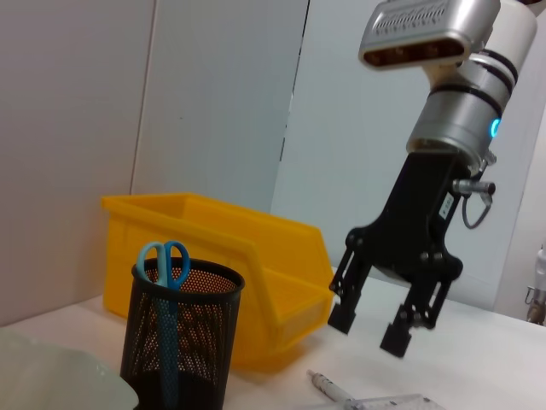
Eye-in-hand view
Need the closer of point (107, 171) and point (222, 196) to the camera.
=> Point (107, 171)
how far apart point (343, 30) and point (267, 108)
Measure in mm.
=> 190 mm
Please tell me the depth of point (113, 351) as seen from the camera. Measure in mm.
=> 468 mm
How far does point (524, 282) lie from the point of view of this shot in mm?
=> 2266 mm
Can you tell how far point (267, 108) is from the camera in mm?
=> 854 mm
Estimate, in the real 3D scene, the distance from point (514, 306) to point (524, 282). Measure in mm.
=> 113 mm
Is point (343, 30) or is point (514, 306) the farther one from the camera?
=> Point (514, 306)
